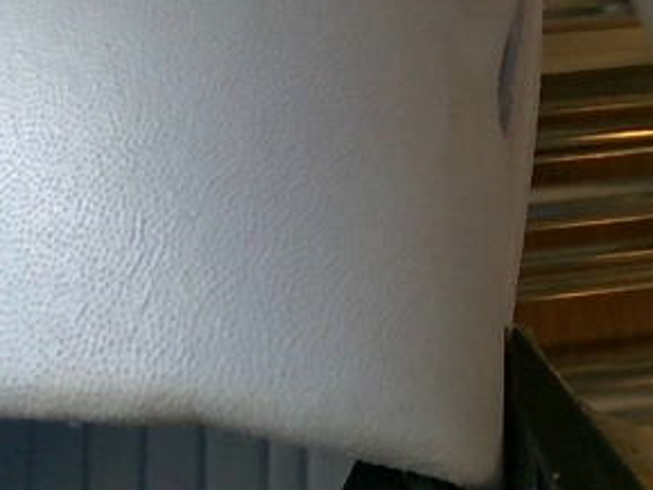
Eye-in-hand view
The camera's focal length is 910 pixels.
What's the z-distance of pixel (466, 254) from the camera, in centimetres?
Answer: It's 7.8 centimetres away.
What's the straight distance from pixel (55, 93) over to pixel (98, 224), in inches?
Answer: They're about 0.5 inches apart.
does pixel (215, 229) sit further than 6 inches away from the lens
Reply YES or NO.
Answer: NO
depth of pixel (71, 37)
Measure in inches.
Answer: Approximately 2.9 inches.
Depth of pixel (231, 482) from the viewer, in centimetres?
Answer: Pixel (231, 482) sits about 12.3 centimetres away.
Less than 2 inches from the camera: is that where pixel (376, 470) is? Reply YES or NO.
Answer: NO
